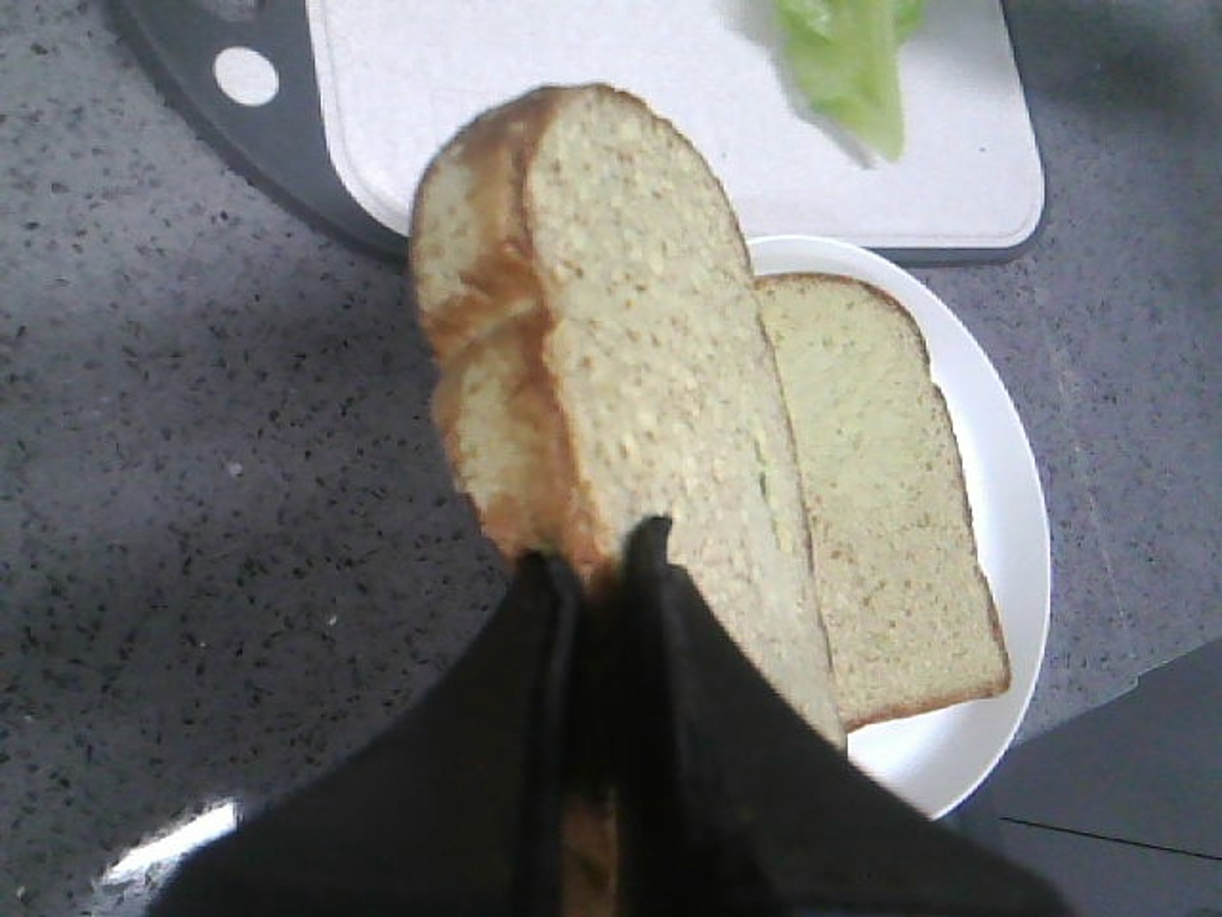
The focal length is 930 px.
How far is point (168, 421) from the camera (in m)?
0.221
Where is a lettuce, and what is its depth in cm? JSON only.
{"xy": [842, 42], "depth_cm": 33.9}
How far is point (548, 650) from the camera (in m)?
0.098
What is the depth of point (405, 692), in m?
0.235
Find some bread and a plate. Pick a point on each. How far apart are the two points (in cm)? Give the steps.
Bread: pixel (905, 600), depth: about 29.7 cm
Plate: pixel (936, 755), depth: about 30.3 cm
Difference across the image: about 5.2 cm
Depth difference = 30.3 - 29.7 = 0.6 cm
Distance = sqrt(difference across the image^2 + depth difference^2) = sqrt(5.2^2 + 0.6^2) = 5.2 cm
